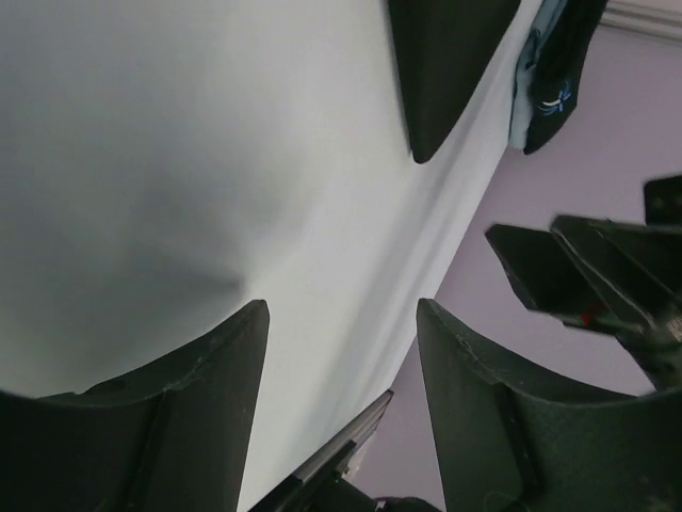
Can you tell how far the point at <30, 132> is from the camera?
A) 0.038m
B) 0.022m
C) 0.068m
C)
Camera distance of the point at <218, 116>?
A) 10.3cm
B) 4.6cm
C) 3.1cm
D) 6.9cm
A)
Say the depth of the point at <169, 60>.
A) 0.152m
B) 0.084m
B)
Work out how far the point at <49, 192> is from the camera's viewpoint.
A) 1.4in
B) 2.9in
B)
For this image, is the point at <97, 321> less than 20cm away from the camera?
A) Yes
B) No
A)
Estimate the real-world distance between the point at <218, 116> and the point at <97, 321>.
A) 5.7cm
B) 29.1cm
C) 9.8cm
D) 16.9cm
A)
